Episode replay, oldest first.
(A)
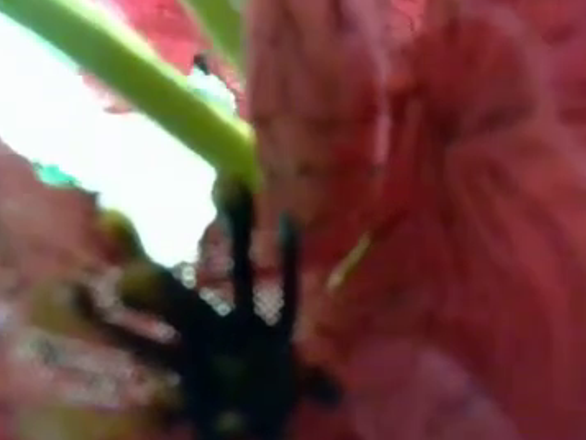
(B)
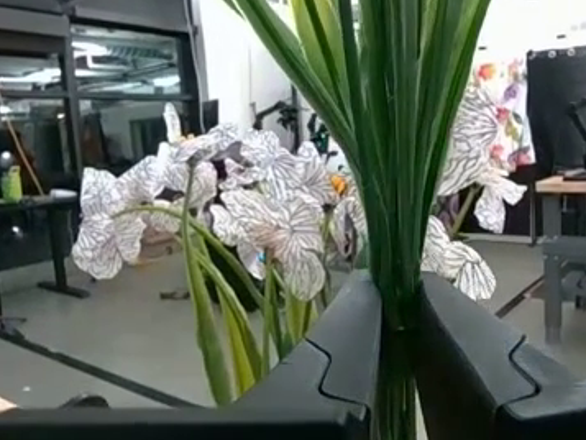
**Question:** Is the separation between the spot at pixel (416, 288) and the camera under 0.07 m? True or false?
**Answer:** False.

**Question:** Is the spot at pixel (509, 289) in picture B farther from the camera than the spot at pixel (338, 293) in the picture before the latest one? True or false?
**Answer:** True.

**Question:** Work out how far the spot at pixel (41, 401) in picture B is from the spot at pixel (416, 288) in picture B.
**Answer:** ~2.717 m.

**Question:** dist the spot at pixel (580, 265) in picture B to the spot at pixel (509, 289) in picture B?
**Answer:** ~0.741 m.

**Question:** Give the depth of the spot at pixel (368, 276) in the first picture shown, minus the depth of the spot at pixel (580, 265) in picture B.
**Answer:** -2.569 m.

